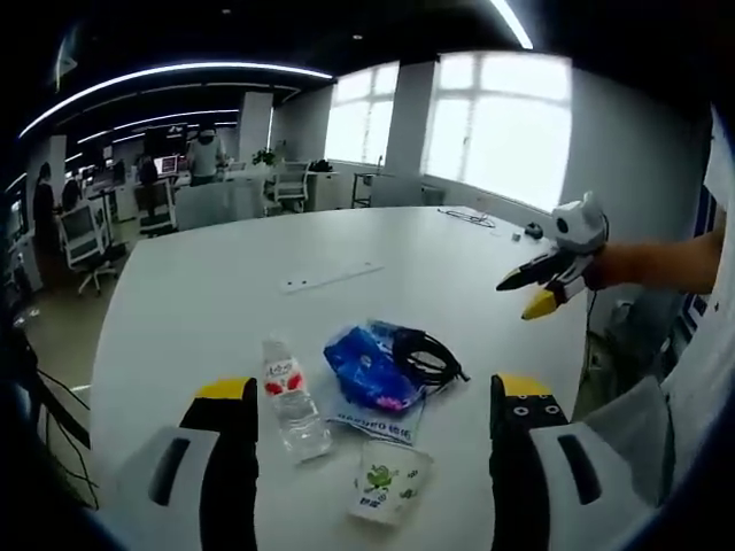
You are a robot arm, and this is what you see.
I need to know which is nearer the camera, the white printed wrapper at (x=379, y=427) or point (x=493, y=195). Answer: the white printed wrapper at (x=379, y=427)
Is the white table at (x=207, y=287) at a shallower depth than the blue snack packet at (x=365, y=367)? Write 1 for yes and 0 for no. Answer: 0
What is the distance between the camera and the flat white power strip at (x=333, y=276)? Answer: 58.0 cm
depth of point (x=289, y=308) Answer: 44.7 cm
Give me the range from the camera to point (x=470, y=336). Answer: 43.6 cm
